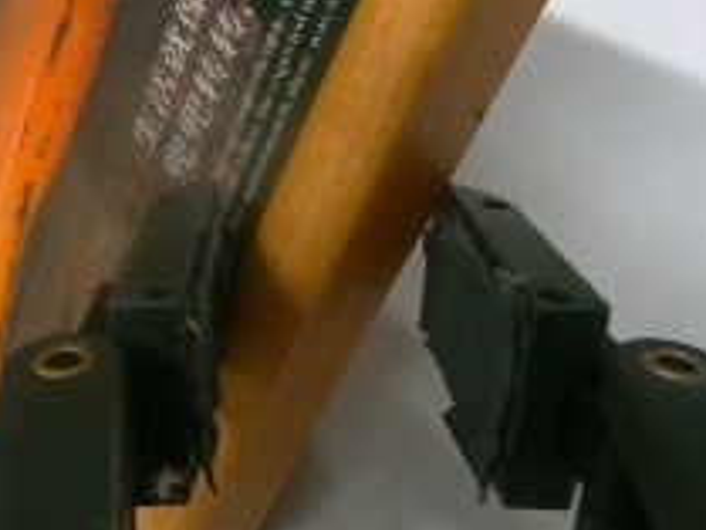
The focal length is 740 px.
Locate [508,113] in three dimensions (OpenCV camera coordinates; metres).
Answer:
(0.040, -0.040, 0.199)

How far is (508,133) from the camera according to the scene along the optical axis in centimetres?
19.5

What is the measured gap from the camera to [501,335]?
0.259 feet

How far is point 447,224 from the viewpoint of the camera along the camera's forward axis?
0.094 meters

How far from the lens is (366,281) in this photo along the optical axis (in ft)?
0.311

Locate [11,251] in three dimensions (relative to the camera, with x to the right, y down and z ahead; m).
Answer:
(-0.078, -0.003, 0.160)

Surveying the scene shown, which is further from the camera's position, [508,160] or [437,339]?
[508,160]

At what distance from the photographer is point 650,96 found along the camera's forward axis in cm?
19.6

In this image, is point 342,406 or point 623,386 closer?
point 623,386

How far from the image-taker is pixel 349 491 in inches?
6.06

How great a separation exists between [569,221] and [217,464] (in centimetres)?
11.1

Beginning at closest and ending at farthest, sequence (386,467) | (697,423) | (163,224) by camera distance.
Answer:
(697,423) < (163,224) < (386,467)

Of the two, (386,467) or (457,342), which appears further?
(386,467)

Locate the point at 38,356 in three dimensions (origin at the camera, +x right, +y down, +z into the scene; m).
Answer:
(-0.030, 0.009, 0.068)

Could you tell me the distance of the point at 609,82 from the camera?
0.199 metres

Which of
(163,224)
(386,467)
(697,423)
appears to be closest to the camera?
(697,423)

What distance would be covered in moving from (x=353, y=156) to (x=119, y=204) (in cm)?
5.6

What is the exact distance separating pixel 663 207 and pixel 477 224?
106 millimetres

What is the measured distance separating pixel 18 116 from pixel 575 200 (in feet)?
0.429

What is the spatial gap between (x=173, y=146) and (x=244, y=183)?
0.020m

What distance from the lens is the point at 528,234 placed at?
8.9 cm

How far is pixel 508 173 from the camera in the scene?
0.619 feet
